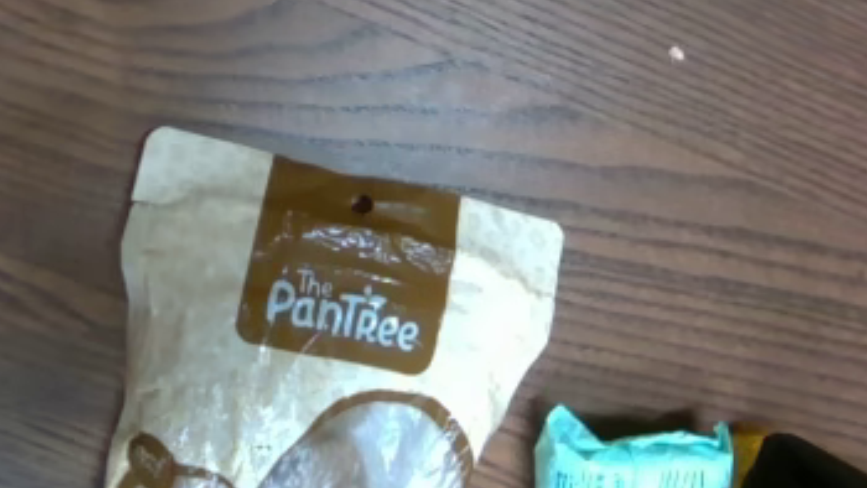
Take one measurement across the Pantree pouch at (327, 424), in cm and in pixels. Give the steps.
Real span ≈ 12.6 cm
Edges: (128, 386), (476, 453)
Span in the image = √((476 − 128)² + (453 − 386)²) = 354 px
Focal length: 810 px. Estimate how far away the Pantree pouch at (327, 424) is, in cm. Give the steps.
Distance = focal length × real span ÷ span in the image = 810 × 12.6 ÷ 354 = 28.8 cm
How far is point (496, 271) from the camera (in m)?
0.288
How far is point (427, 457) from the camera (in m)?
0.285
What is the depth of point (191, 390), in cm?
26.4
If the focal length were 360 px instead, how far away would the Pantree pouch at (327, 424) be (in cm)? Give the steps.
Distance = focal length × real span ÷ span in the image = 360 × 12.6 ÷ 354 = 12.8 cm
